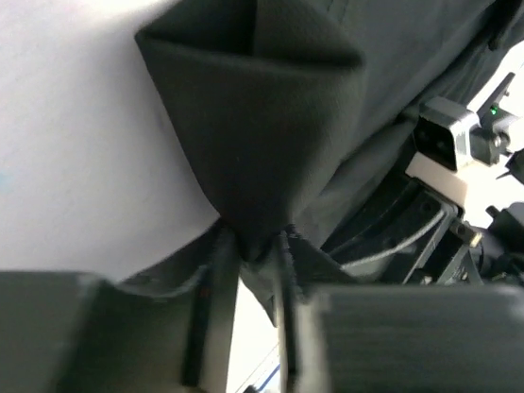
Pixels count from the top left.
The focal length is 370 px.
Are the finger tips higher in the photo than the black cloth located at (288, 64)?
No
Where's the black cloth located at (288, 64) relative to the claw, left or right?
Right
